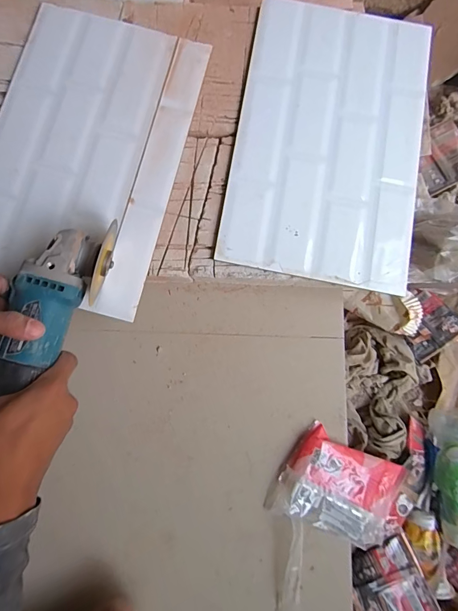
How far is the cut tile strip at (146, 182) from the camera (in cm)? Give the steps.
Endpoints: (198, 42), (108, 315)
Physical size ≈ 37.9 cm
Size in the image = √((198 − 108)² + (315 − 42)²) = 287 px
Focal length ≈ 350 px
Distance from the camera = focal length × physical size / size in the image = 350 × 37.9 / 287 = 46.2 cm
